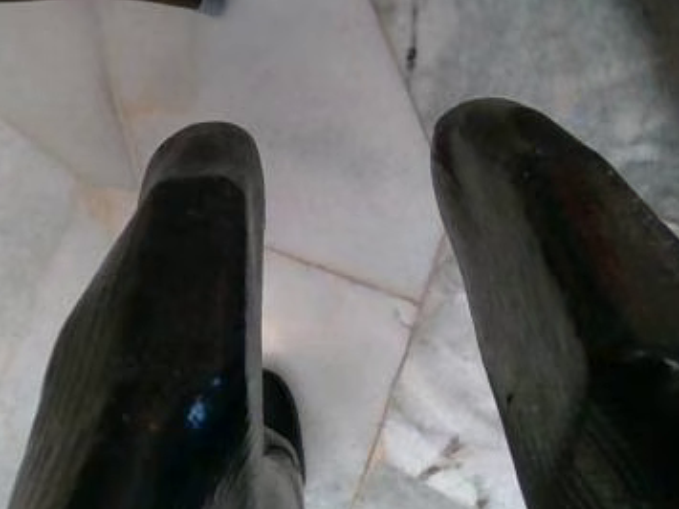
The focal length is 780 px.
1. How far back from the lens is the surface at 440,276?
I'd say 0.675 metres.
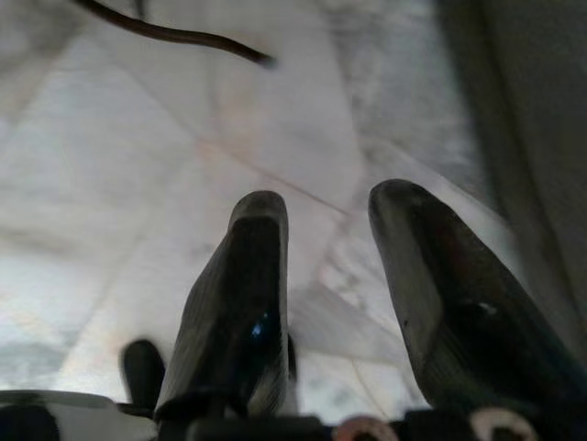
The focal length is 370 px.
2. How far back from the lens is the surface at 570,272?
I'd say 0.471 metres.
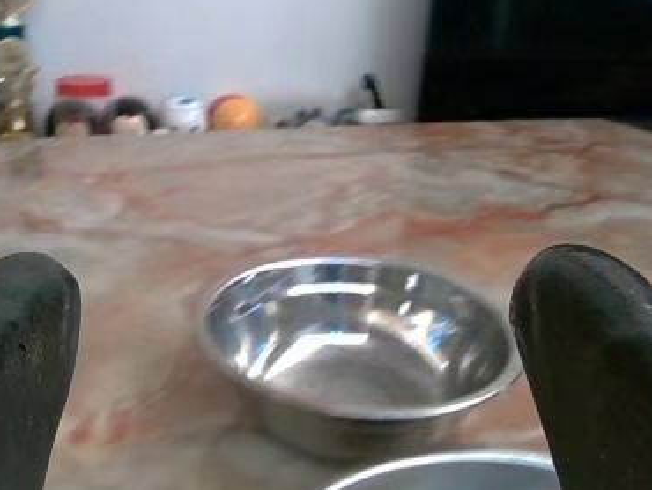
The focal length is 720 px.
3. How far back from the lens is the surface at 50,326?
I'd say 0.083 metres.
